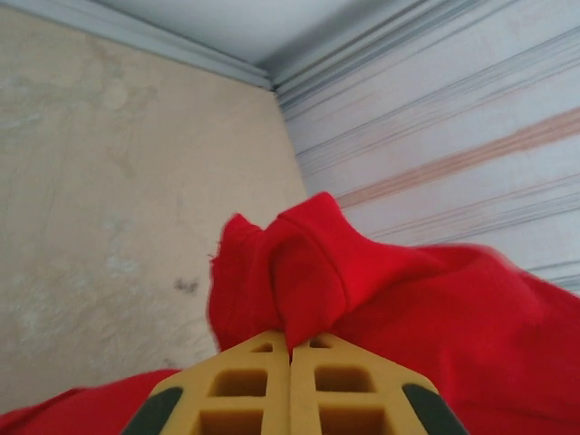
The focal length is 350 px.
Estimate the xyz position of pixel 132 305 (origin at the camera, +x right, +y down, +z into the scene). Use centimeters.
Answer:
(-13.3, 7.9, 30.5)

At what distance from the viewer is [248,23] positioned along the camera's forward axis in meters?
0.577

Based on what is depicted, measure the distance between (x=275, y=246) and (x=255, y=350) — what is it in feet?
0.088

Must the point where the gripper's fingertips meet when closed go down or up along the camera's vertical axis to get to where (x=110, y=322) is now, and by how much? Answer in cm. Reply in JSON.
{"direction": "down", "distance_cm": 5.3}

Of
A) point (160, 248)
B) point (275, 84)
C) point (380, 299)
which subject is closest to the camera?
point (380, 299)

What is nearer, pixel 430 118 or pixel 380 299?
pixel 380 299

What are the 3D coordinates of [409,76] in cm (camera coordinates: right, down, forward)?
(20.7, -23.4, 59.2)

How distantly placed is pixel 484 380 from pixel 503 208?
1.764ft

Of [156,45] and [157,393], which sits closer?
[157,393]

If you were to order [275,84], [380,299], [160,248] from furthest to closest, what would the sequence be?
1. [275,84]
2. [160,248]
3. [380,299]

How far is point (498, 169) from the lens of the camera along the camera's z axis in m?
0.545

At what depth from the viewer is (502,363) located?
97 mm

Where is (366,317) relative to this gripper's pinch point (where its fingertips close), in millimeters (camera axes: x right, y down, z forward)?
(21, -6, 2)

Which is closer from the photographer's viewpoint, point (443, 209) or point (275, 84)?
point (443, 209)

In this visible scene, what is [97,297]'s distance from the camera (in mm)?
282

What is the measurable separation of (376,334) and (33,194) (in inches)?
11.02

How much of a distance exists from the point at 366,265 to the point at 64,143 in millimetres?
302

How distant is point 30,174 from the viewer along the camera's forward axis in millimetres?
267

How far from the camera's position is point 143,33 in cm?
41.8

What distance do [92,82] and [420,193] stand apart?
0.505 meters

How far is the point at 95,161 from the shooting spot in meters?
0.315

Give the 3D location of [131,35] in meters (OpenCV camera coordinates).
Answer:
(-0.176, -0.204, 0.398)

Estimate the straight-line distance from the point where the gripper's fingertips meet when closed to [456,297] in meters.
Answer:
0.049

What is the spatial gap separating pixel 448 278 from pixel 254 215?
0.394 meters

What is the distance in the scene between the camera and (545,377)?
0.097 meters

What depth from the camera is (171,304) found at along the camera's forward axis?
337 mm

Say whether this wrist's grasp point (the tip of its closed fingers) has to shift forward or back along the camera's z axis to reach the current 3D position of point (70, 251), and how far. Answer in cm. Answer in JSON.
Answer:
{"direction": "forward", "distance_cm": 18.2}
